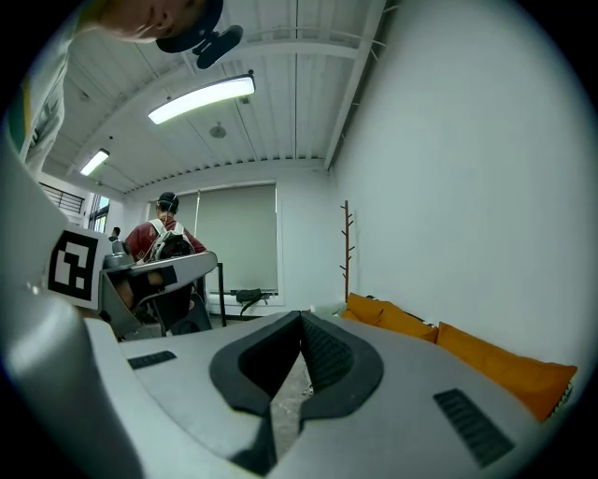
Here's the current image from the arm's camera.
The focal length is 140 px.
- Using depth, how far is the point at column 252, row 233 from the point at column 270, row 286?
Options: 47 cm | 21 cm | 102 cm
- 102 cm
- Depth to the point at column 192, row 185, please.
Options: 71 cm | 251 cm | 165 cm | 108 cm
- 251 cm
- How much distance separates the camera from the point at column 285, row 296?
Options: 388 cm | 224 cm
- 224 cm
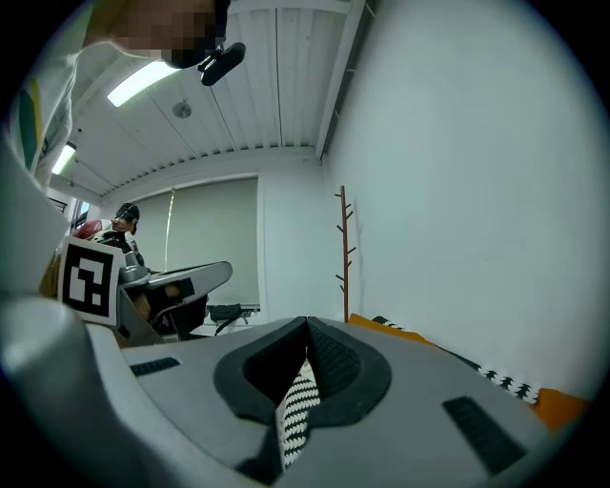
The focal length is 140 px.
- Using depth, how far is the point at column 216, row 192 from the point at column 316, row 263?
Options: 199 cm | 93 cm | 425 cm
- 199 cm
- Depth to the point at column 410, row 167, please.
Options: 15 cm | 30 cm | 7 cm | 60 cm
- 60 cm
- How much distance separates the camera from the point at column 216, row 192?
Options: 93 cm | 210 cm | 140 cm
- 210 cm
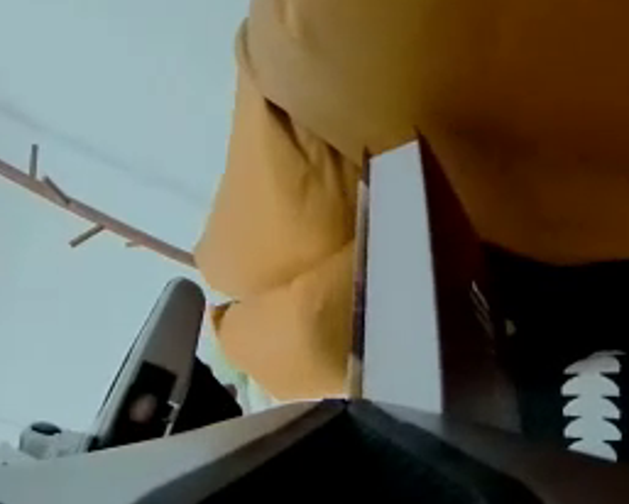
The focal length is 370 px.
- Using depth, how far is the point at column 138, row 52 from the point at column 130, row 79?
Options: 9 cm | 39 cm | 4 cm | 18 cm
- 9 cm
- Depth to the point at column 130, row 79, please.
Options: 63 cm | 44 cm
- 63 cm
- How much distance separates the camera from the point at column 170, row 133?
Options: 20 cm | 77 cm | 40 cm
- 77 cm
